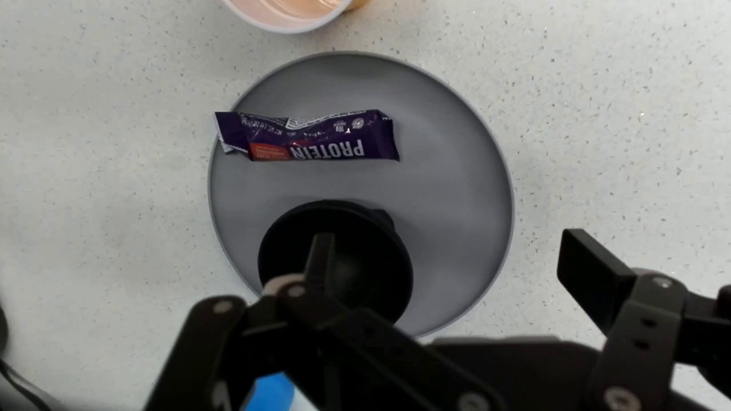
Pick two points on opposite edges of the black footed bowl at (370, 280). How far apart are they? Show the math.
True span ≈ 11.3 cm
Opposite edges: (267, 230), (412, 273)
Apparent span = √((412 - 267)² + (273 - 230)²) = 151 px
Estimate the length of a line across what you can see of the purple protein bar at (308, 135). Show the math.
True span ≈ 14.4 cm
Opposite edges: (219, 135), (393, 135)
Apparent span = 393 - 219 = 174 px
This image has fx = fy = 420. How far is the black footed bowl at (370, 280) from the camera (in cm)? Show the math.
Distance = focal length × true span / apparent span = 420 × 11.3 / 151 = 31.4 cm
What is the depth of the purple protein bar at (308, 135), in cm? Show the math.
Distance = focal length × true span / apparent span = 420 × 14.4 / 174 = 34.8 cm
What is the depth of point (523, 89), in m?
0.310
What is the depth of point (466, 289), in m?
0.372
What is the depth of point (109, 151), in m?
0.402
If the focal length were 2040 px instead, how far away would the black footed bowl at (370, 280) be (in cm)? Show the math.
Distance = focal length × true span / apparent span = 2040 × 11.3 / 151 = 152.7 cm
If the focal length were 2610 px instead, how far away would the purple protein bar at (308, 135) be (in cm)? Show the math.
Distance = focal length × true span / apparent span = 2610 × 14.4 / 174 = 216.0 cm
